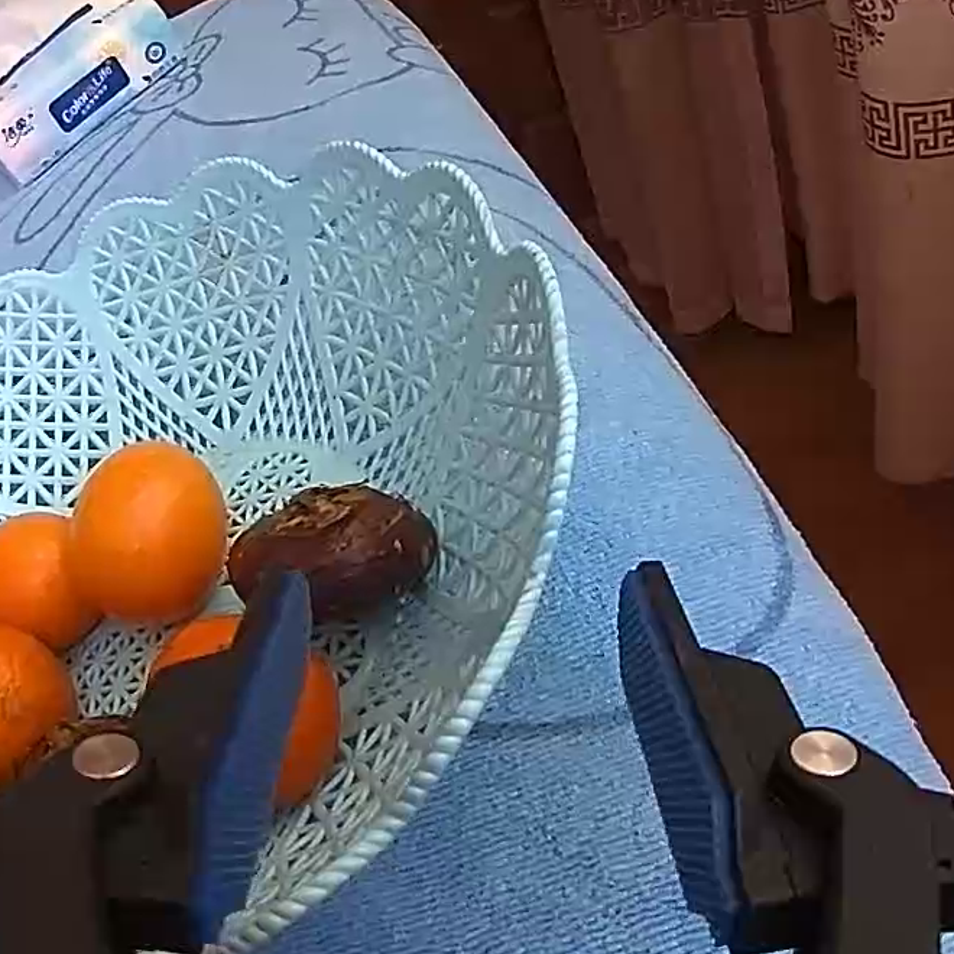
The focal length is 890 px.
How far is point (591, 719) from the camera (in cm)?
15.4
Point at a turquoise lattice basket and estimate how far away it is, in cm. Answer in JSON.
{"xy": [349, 321], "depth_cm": 23.1}
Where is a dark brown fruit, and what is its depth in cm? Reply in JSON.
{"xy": [357, 542], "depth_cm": 16.4}
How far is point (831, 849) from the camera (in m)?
0.06
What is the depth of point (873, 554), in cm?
82.9
